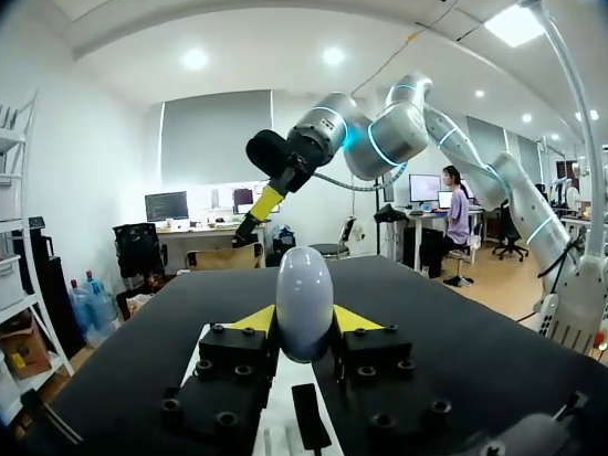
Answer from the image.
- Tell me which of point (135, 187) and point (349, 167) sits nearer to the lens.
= point (349, 167)
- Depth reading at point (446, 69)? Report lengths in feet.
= 6.2
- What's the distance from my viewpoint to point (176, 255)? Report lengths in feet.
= 8.1
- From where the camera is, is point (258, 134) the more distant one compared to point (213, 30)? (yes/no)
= no
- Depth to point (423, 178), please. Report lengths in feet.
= 8.6
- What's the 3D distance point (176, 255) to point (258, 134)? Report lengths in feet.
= 8.6
